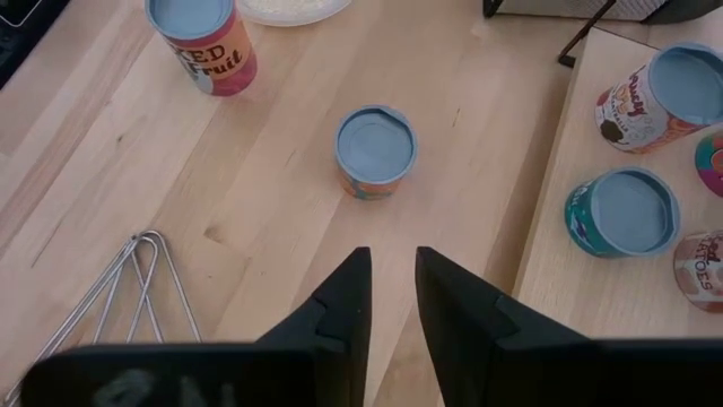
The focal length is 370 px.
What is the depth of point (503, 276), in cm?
31.8
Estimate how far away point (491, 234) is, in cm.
32.6
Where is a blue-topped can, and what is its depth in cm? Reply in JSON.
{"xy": [375, 148], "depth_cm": 28.5}
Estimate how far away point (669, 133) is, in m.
0.265
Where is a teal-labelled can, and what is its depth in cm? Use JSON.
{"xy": [621, 208], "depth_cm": 26.1}
